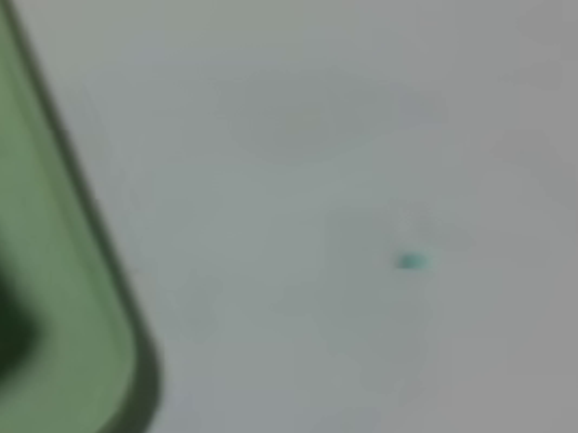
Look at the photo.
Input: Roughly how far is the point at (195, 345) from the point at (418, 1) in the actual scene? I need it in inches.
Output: 5.9
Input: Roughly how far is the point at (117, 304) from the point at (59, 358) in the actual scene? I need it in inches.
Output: 0.9
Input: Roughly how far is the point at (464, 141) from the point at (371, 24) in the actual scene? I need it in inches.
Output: 2.3
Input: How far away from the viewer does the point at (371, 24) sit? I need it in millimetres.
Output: 453
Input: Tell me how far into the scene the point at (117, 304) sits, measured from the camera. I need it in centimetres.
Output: 38.8
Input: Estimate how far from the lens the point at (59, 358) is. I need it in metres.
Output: 0.383
